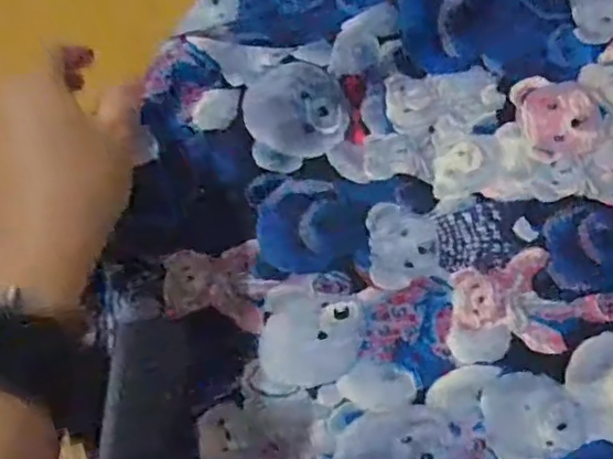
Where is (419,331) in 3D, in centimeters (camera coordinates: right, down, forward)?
(7.0, 6.3, 38.7)

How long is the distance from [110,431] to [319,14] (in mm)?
316

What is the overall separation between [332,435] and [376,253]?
0.382 ft

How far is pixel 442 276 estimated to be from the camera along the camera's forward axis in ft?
1.290

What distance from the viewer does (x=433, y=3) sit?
453 mm

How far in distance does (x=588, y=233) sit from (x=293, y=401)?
21.3 centimetres

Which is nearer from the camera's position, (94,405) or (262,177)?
(94,405)

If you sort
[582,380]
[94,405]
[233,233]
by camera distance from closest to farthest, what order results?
[582,380] → [94,405] → [233,233]

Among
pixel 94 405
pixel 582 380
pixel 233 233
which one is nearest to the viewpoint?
pixel 582 380

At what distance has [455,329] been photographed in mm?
383

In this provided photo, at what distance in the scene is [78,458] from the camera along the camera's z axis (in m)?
0.379

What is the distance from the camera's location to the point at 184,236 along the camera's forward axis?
1.442 feet

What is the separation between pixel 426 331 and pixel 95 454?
19.8 cm

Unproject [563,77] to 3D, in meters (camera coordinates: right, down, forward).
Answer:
(0.181, -0.108, 0.433)

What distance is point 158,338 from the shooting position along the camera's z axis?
1.352 feet

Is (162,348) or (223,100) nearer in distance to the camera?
(162,348)

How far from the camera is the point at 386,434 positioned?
14.38 inches

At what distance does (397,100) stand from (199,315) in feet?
0.642

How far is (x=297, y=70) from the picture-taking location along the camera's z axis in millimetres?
453

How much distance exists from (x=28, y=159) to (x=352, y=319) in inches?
7.27

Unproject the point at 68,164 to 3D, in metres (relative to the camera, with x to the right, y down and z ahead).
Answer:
(-0.109, -0.028, 0.352)

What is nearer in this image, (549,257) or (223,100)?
(549,257)

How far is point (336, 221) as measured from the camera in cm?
42.5
